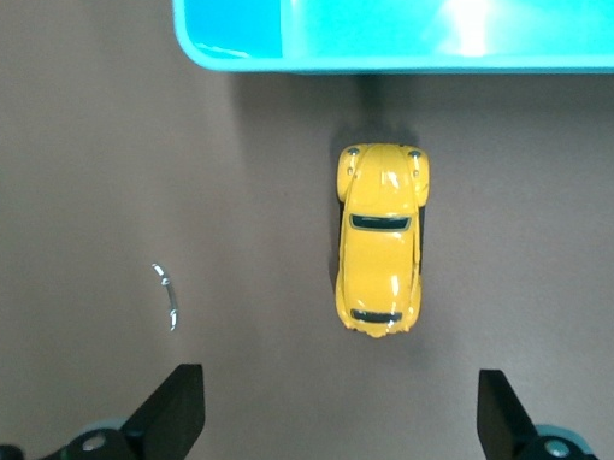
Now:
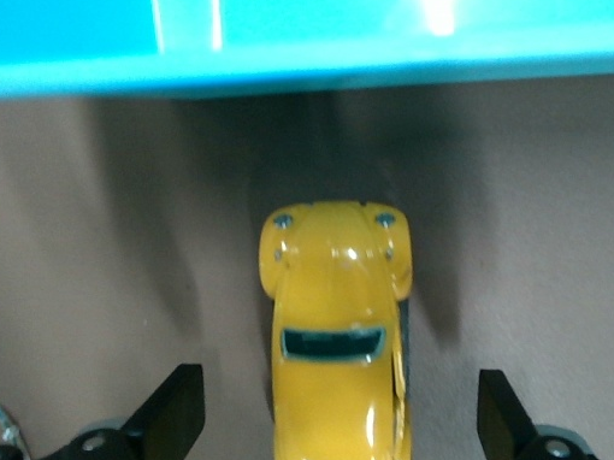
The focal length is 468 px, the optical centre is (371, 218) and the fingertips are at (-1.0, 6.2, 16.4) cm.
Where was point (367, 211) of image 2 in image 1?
[404, 149]
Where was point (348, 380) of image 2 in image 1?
[387, 243]
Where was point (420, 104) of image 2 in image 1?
[453, 86]
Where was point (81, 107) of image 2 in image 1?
[230, 75]
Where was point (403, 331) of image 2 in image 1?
[421, 223]
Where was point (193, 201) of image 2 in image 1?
[294, 137]
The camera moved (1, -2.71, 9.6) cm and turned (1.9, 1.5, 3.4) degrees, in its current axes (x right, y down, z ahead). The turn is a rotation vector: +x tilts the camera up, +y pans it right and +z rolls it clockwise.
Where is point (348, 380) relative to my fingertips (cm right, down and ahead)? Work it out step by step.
In image 1: (387, 243)
Lens distortion: small
With the camera's turn undone = (387, 243) rotated by (-1.9, -1.5, -3.4) degrees = (377, 258)
Parallax in y = 258 − 380 = -122 px
Pixels from centre = 258 − 218 = 40 px
Depth = (focal length × move down − pixels from centre × move ahead) / parallax = (468 × (-2.71) − 40 × 9.6) / (-122) = (-1268.28 − 384) / (-122) = -1652.28 / (-122) = 13.5 cm
Right of the camera = (x − centre x) × depth / focal length = (348 − 371) × 13.5 / 468 = -0.7 cm
Down from the camera = (y − centre y) × depth / focal length = (380 − 218) × 13.5 / 468 = 4.7 cm
From the fingertips = (right, down, depth) − fingertips = (-0.7, 4.7, 13.5) − (-1.0, 6.2, 16.4) = (0.3, -1.5, -2.9) cm
If I closed now, would that point be between the fingertips? maybe
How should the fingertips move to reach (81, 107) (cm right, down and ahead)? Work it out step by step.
In image 1: (230, 75)
Lens distortion: small
With the camera's turn undone = (230, 75) rotated by (-1.9, -1.5, -3.4) degrees = (210, 100)
Parallax in x = 210 − 81 = 129 px
Pixels from centre = 210 − 371 = -161 px
Depth = (focal length × move right − pixels from centre × move ahead) / parallax = (468 × 1 − (-161) × 9.6) / 129 = (468 − (-1545.6)) / 129 = 2013.6 / 129 = 15.6 cm
Right of the camera = (x − centre x) × depth / focal length = (81 − 371) × 15.6 / 468 = -9.7 cm
Down from the camera = (y − centre y) × depth / focal length = (107 − 218) × 15.6 / 468 = -3.7 cm
From the fingertips = (right, down, depth) − fingertips = (-9.7, -3.7, 15.6) − (-1.0, 6.2, 16.4) = (-8.7, -9.9, -0.8) cm
If I closed now, would that point be between the fingertips? no
